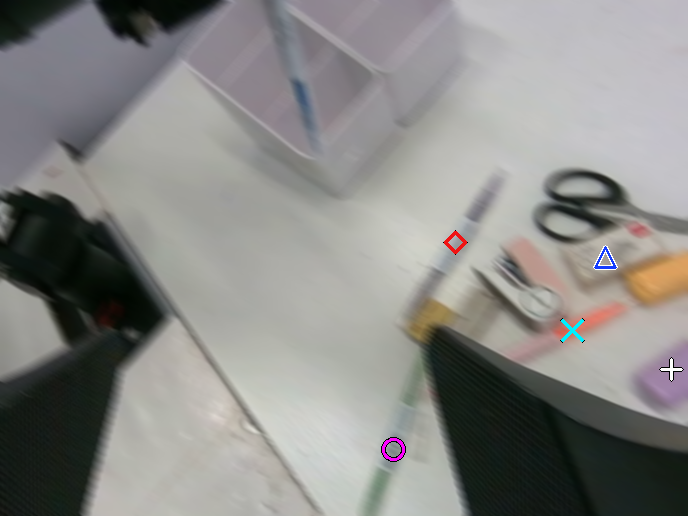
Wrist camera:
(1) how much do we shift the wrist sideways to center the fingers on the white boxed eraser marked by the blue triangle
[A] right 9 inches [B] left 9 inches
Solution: A
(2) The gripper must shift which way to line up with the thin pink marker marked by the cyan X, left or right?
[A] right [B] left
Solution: A
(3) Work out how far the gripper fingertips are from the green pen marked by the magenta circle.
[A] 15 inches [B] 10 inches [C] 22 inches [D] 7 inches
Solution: B
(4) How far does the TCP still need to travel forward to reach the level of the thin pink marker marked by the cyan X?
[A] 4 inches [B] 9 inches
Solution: A
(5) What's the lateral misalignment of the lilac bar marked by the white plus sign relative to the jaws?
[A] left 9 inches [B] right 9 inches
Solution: B
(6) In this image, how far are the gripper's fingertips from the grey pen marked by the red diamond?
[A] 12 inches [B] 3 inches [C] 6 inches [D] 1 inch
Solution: A
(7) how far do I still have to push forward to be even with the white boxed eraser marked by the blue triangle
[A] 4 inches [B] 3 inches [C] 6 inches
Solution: C
